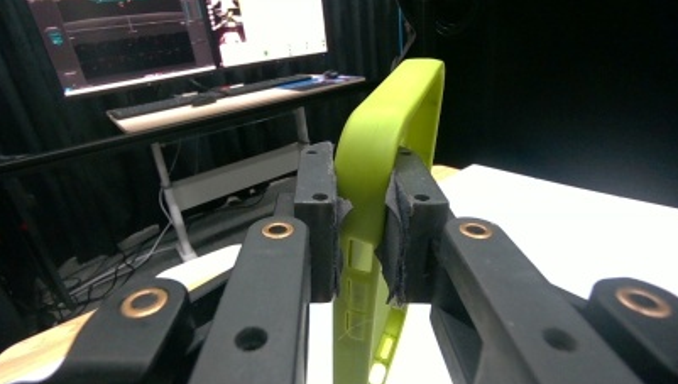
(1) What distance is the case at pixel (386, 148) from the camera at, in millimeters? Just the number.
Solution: 98
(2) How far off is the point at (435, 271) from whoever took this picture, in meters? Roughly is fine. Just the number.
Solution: 0.08
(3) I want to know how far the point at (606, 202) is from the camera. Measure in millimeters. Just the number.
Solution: 559
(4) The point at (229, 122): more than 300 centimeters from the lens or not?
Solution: No
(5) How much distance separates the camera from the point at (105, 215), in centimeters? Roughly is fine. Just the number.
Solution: 189
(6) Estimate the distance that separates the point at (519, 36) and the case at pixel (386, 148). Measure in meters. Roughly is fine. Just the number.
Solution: 1.36
